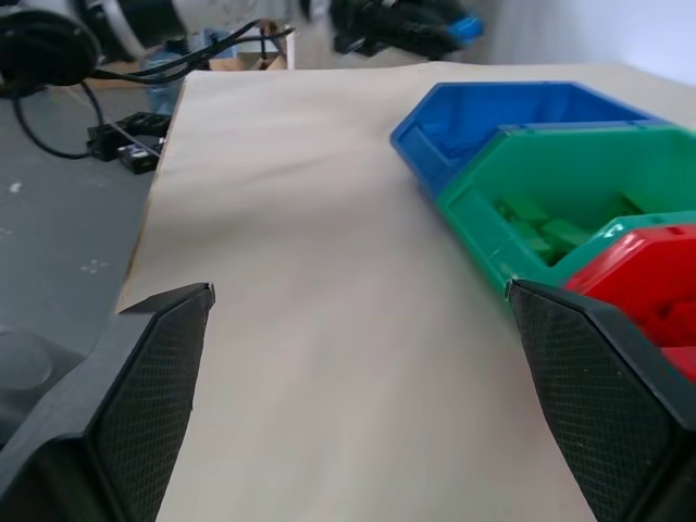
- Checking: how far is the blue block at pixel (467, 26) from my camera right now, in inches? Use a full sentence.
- The blue block at pixel (467, 26) is at a depth of 12.0 in.
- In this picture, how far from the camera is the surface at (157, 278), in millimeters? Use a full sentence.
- The surface at (157, 278) lies at roughly 276 mm from the camera.
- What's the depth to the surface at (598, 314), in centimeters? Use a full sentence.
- The camera sees the surface at (598, 314) at a depth of 7.4 cm.
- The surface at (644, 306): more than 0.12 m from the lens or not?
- Yes
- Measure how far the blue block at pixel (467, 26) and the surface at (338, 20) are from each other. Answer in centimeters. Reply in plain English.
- Straight-line distance, the blue block at pixel (467, 26) to the surface at (338, 20): 9.2 cm.
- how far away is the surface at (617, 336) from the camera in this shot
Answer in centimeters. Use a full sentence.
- The surface at (617, 336) is at a depth of 6.9 cm.
